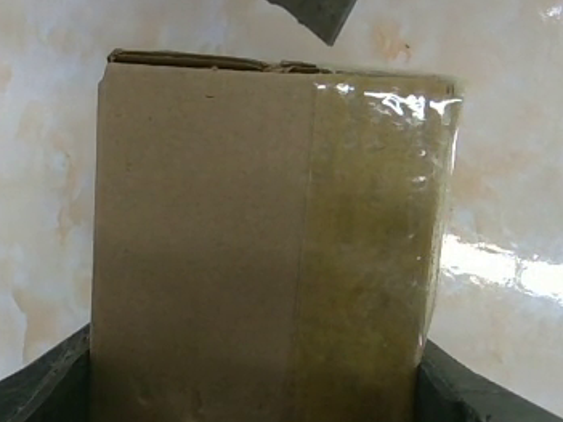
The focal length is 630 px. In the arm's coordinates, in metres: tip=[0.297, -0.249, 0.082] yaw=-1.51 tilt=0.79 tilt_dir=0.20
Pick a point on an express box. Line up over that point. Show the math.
Express box: at (265, 350)
Where the gripper would land: (244, 335)
Error right in the picture ≈ 0.009 m
Error up in the picture ≈ 0.005 m, ignoring height (the point only appears below the landing spot because of the viewpoint)
Picture right, in the arm's axes = (cos(yaw), sin(yaw)) = (cos(-1.51), sin(-1.51)) = (0.061, -0.998)
Picture up, in the arm's axes = (-sin(yaw), cos(yaw)) = (0.998, 0.061)
Move = error right × picture right + error up × picture up = 0.009 × (0.061, -0.998) + 0.005 × (0.998, 0.061) = (0.006, -0.009) m
Goal = tip + move = (0.297, -0.249) + (0.006, -0.009) = (0.303, -0.258) m
Length of the move = √(0.006² + (-0.009)²) = 0.011 m
Lined up before the move (within 0.02 m)? 0.011 < 0.02, so yes
